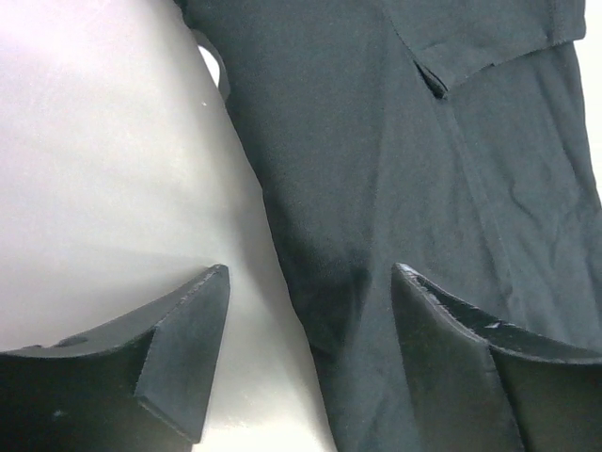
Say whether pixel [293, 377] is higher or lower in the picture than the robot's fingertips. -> lower
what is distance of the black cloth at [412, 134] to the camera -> around 17.6 cm
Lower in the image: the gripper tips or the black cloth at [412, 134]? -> the gripper tips
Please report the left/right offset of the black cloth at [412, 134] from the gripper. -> right: 5.0 cm
